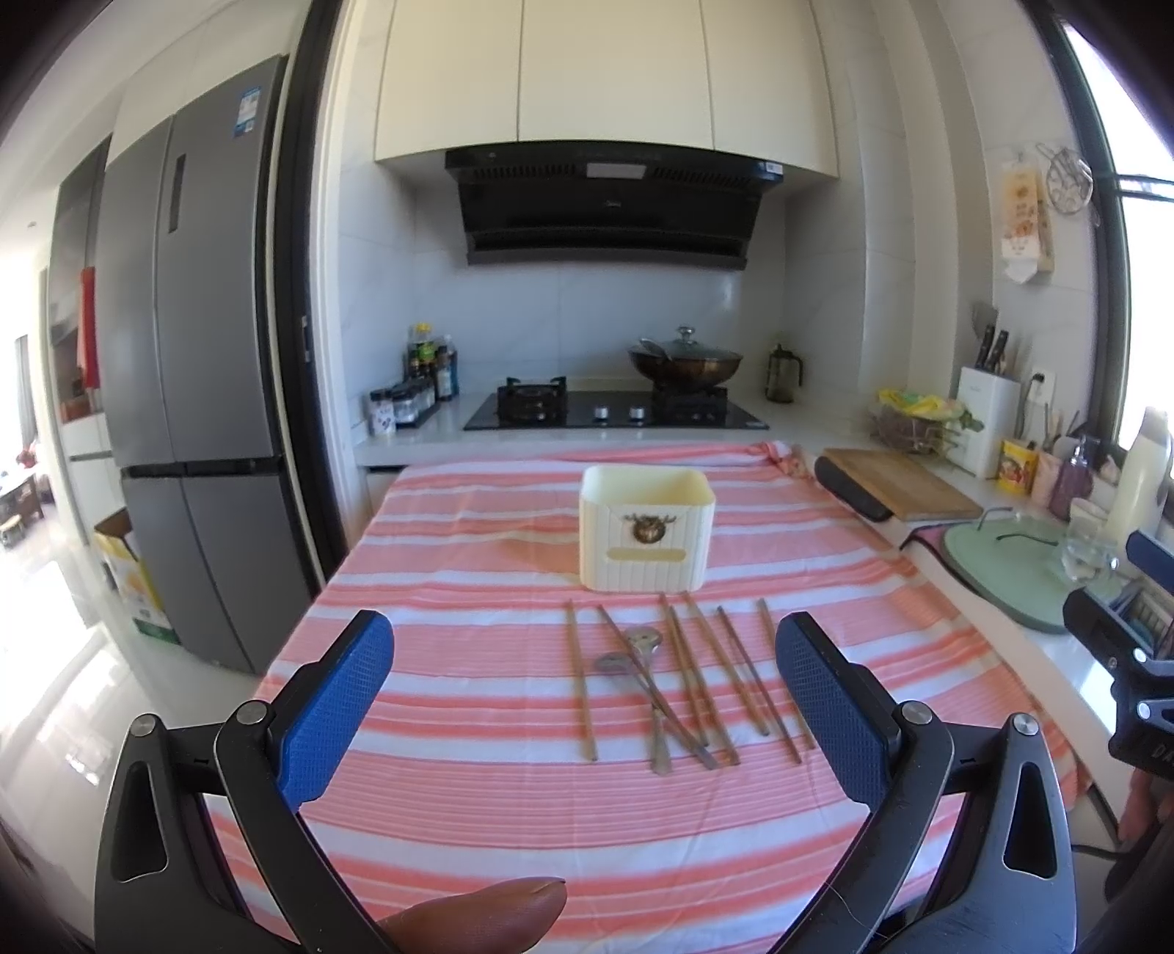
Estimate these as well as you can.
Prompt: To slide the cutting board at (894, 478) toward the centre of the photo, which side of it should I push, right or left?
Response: right

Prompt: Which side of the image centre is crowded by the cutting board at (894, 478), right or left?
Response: right

